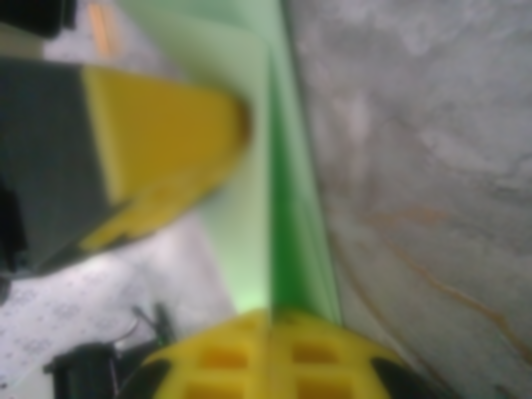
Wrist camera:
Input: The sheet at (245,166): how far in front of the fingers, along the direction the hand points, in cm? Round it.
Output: 3 cm
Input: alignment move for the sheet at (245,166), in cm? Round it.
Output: Left by 1 cm; up by 4 cm
